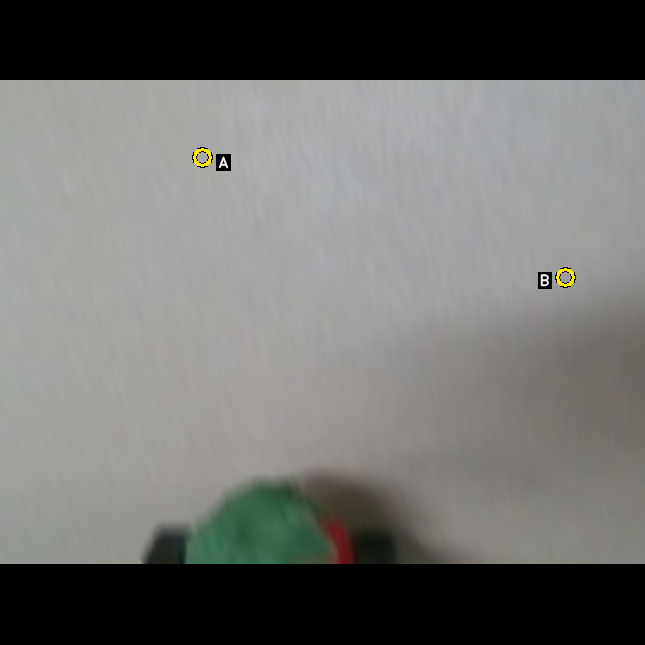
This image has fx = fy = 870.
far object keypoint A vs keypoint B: Keypoint A.
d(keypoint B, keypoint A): 74mm.
